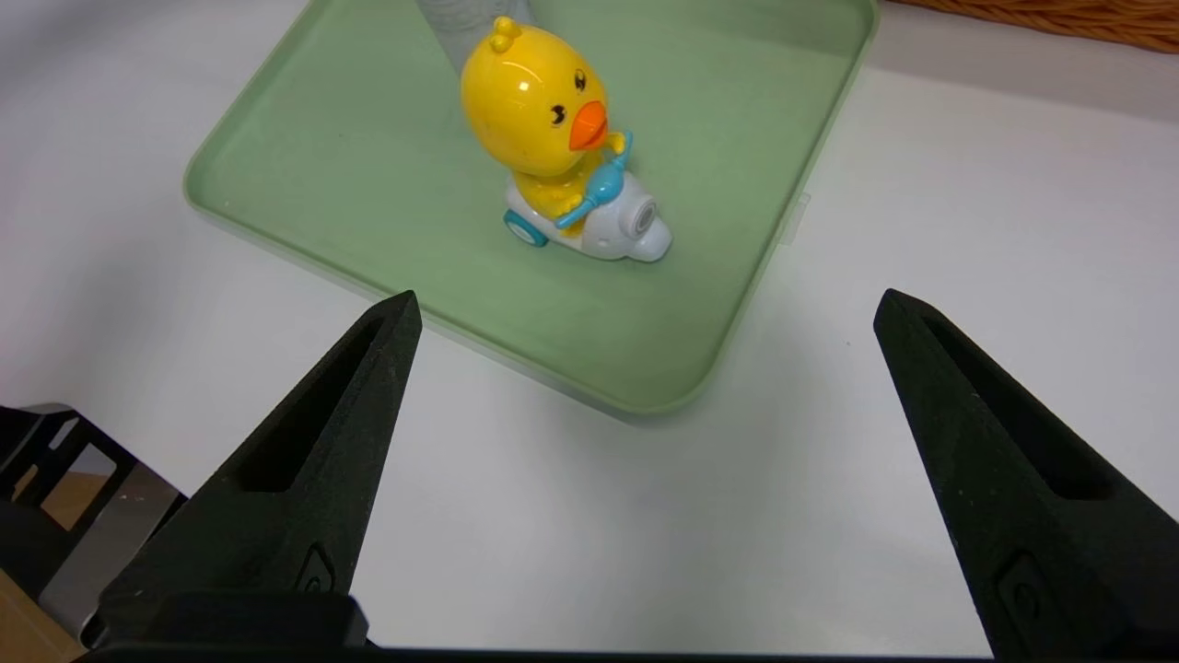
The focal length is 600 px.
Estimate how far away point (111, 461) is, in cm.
47.3
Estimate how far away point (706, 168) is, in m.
0.314
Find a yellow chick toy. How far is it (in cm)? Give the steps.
Position in the image: (534, 93)
Endpoints: (484, 38), (590, 175)
Size in the image = √((590 − 484)² + (175 − 38)²) = 173 px
Real size ≈ 6.8 cm
Depth = focal length × real size / size in the image = 600 × 6.8 / 173 = 23.6 cm
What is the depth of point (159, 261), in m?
0.393
